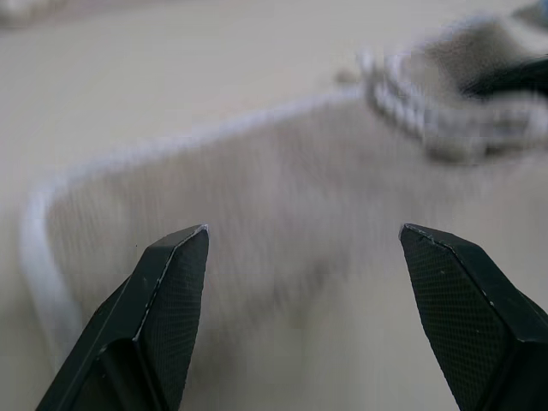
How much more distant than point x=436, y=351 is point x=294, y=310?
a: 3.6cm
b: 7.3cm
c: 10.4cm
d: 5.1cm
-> a: 3.6cm
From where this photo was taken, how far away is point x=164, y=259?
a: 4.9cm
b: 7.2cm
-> b: 7.2cm
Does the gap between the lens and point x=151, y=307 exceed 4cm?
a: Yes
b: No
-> a: Yes
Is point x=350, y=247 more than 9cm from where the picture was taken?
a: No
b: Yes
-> b: Yes
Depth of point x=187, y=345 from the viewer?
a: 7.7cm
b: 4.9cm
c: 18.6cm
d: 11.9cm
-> a: 7.7cm
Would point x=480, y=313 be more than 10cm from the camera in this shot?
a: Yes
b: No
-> b: No
